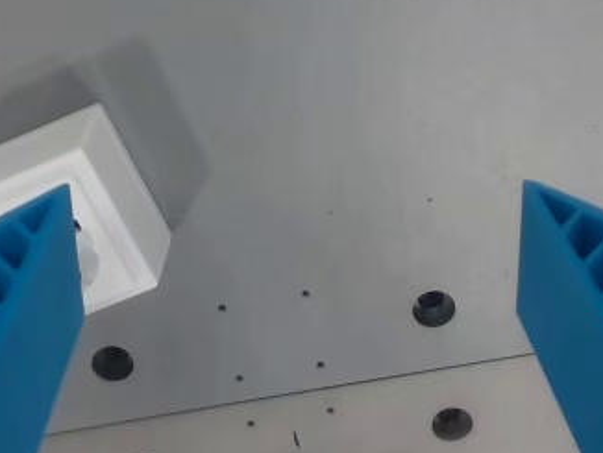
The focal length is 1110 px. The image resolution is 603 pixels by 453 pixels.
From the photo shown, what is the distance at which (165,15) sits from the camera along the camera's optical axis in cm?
41.6

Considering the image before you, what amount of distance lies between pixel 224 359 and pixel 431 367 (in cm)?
9.0

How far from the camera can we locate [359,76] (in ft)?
1.405

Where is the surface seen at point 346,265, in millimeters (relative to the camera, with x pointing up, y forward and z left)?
(-16, 465, -19)

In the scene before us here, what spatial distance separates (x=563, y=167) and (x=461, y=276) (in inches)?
2.44

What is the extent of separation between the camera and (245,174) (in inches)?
17.55

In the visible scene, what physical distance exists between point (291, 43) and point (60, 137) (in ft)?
0.306

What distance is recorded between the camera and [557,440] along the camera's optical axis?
19.96 inches

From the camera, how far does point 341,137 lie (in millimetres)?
439

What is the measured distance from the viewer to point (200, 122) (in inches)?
17.14

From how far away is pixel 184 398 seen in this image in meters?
0.493

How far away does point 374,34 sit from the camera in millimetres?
421

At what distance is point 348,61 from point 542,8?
7.5 centimetres

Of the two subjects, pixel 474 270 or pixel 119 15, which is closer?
pixel 119 15

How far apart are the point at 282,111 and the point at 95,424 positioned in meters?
0.170

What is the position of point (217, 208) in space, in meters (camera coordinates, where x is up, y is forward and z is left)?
(0.008, 0.452, 0.034)

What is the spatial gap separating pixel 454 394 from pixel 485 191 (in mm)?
99

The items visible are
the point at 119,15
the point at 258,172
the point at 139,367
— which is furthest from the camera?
the point at 139,367

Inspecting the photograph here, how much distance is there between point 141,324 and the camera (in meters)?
0.476

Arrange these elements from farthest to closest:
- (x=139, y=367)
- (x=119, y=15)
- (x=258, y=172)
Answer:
(x=139, y=367) > (x=258, y=172) > (x=119, y=15)

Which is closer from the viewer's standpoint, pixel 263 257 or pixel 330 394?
pixel 263 257

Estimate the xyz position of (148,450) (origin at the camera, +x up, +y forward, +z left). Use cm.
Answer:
(-10.1, 50.5, 6.9)
